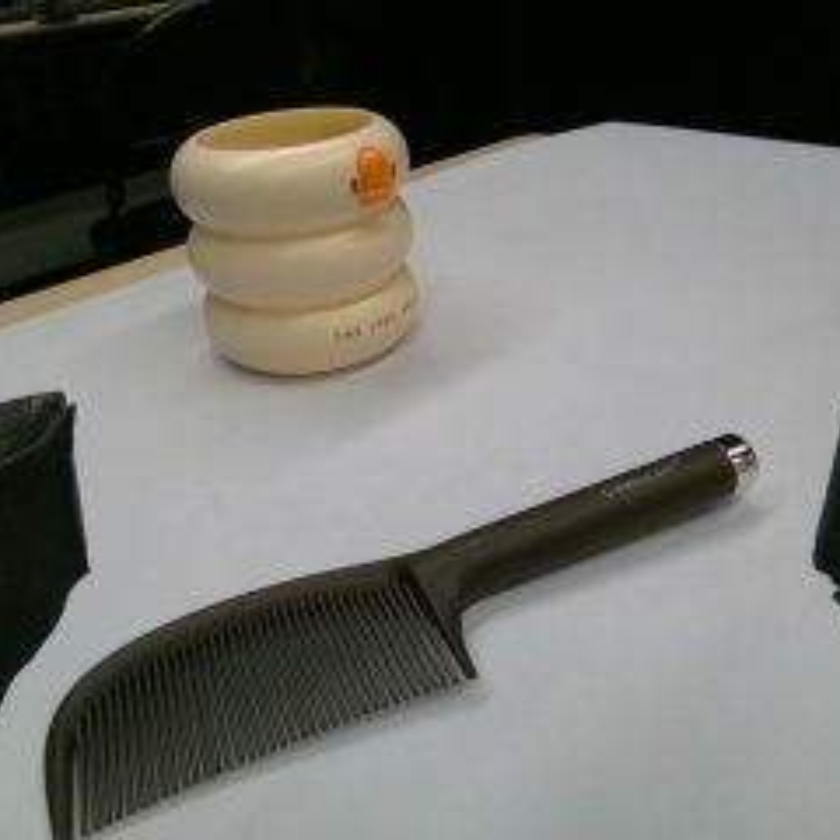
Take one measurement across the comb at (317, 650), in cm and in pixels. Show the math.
Real size ≈ 21.4 cm
Opposite edges: (47, 762), (753, 472)
Size in pixels = sqrt((753 - 47)^2 + (762 - 472)^2) = 763 px
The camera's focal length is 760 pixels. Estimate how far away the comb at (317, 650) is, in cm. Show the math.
Depth = focal length * real size / size in pixels = 760 * 21.4 / 763 = 21.3 cm
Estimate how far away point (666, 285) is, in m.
0.40
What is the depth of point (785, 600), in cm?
21.3
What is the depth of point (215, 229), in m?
0.31
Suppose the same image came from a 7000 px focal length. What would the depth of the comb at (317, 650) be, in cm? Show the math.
Depth = focal length * real size / size in pixels = 7000 * 21.4 / 763 = 196.3 cm
